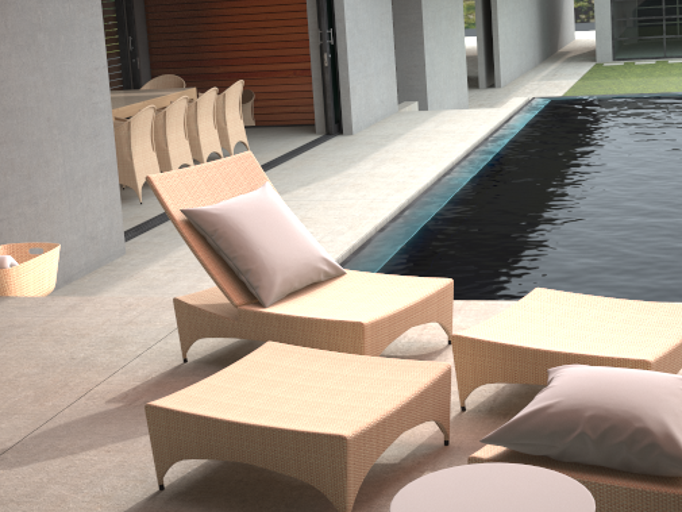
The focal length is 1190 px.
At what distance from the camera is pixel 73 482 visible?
4125mm

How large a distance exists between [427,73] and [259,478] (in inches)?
586

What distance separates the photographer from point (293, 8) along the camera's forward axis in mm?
19010

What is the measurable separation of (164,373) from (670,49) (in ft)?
87.9

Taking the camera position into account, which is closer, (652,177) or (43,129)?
(43,129)

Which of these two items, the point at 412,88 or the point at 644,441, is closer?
the point at 644,441

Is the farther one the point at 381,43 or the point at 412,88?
the point at 412,88

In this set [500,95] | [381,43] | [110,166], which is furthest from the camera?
[500,95]

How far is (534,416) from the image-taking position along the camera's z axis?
3293mm

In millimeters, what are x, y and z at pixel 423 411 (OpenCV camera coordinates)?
(272, 507, 3971)

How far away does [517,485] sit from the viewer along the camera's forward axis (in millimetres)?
2903

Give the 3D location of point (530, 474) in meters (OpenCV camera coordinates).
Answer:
(0.46, 0.53, 2.96)

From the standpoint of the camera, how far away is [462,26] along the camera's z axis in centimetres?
2110

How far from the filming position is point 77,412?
4.79 metres

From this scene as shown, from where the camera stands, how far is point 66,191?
26.6 ft

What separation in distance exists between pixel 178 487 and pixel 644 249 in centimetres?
475

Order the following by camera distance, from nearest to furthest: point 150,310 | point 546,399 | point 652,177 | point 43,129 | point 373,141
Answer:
point 546,399 → point 150,310 → point 43,129 → point 652,177 → point 373,141

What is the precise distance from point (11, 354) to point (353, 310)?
1.73 metres

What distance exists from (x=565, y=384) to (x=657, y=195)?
6615mm

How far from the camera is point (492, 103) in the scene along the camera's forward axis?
72.8 feet

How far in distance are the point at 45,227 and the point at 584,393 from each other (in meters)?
5.25

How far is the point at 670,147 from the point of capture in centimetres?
1196

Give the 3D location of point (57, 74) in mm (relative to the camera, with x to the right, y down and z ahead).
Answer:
(-1891, -1209, 7947)
